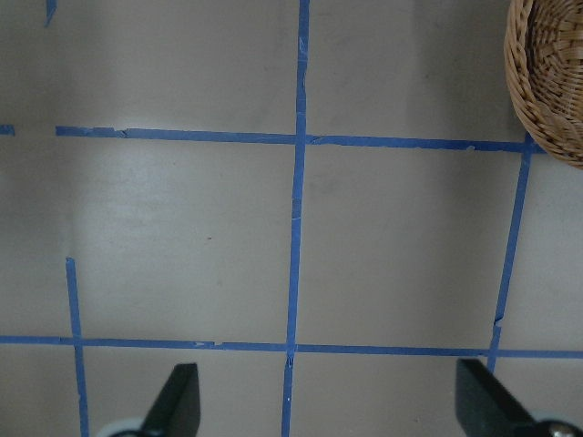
Question: Along the approach direction, how far is the wicker basket at column 543, row 45 past the fingertips, in centimetres?
Answer: 26.4

Question: How far across, left or right, is the wicker basket at column 543, row 45 from the jaws, in centimetres? Count right as positive.
Answer: 22.5

Question: Tell me whether the hand should shift up or down, as the wrist camera sees it, to point at the wicker basket at column 543, row 45.
Answer: up

